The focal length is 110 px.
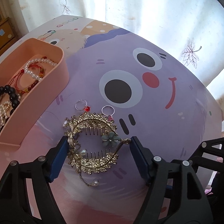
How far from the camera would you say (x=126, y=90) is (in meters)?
0.158

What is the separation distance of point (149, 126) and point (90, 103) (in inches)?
3.53

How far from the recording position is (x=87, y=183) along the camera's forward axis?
10.8cm

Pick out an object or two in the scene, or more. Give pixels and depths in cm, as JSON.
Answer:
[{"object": "pink tray", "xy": [48, 96], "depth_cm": 11.9}, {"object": "gold hair comb", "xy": [92, 143], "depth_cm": 12.4}]

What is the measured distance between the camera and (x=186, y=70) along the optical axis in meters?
0.209

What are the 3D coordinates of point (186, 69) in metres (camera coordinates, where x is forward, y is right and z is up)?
(0.212, 0.203, 0.108)

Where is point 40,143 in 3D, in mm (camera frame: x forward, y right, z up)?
(113, -94, -44)

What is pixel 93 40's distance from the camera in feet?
0.631

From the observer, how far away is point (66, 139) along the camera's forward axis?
10.7 cm

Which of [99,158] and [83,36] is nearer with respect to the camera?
[99,158]

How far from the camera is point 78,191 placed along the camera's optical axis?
10.2 centimetres

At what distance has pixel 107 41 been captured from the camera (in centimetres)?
19.6

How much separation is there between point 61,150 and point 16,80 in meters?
0.162

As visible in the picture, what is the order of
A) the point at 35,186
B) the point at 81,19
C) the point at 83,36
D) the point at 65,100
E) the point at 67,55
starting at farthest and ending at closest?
1. the point at 81,19
2. the point at 83,36
3. the point at 67,55
4. the point at 65,100
5. the point at 35,186

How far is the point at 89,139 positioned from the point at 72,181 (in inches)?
2.42

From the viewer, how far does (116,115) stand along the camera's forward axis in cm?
14.2

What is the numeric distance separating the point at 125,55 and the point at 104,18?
176mm

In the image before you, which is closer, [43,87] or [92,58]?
[43,87]
